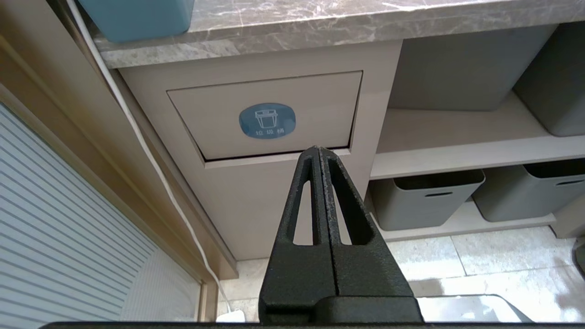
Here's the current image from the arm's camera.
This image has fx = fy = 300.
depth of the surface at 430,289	978 millimeters.
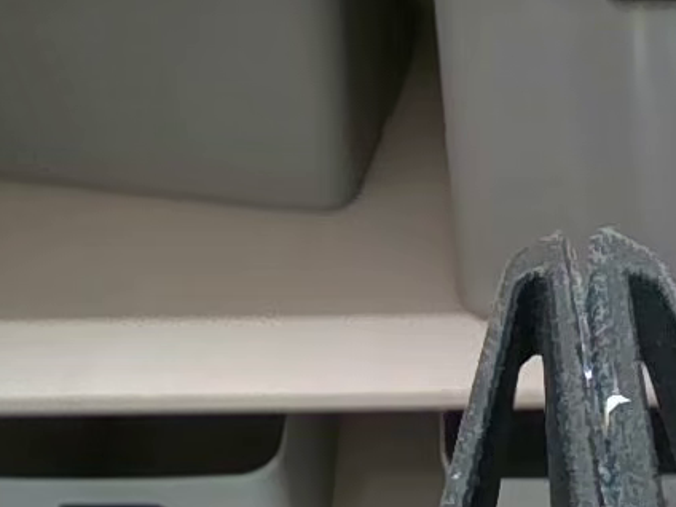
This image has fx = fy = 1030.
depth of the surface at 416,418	1141 millimeters.
